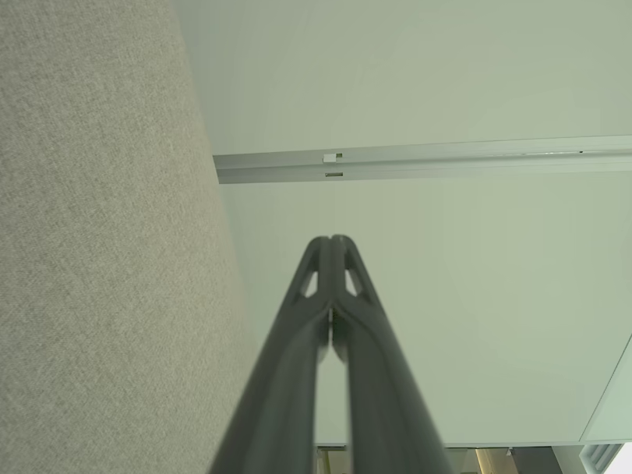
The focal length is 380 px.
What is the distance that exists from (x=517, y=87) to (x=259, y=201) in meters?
0.511

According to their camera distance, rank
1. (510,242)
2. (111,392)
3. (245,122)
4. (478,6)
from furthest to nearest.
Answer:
1. (510,242)
2. (245,122)
3. (478,6)
4. (111,392)

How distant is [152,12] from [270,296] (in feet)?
2.354

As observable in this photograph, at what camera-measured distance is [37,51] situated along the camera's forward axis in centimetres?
17.2

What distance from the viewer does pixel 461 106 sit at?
63.3 centimetres

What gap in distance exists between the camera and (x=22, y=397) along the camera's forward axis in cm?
16.7

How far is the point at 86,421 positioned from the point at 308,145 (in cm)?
58.0

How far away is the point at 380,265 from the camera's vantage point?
837mm

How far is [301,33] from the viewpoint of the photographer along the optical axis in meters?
0.601

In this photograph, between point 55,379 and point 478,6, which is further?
point 478,6

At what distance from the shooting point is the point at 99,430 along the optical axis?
0.213 m

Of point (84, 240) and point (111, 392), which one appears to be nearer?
point (84, 240)

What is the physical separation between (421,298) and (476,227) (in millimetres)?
211

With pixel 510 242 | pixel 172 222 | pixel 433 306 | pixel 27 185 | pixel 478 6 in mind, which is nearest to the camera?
pixel 27 185

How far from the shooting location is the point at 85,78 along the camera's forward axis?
0.203 metres

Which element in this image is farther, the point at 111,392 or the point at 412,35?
the point at 412,35

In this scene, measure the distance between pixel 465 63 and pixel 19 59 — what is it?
606 millimetres

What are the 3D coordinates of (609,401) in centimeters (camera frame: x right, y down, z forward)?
(77.8, 43.7, 98.2)

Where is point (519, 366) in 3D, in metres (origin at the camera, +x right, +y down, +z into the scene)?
(0.515, 0.326, 0.952)

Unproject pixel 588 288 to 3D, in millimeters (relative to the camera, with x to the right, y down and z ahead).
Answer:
(593, 111, 809)

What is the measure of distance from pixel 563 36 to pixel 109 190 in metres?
0.668

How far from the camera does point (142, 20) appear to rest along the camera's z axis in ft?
0.858

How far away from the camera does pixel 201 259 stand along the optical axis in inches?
13.87
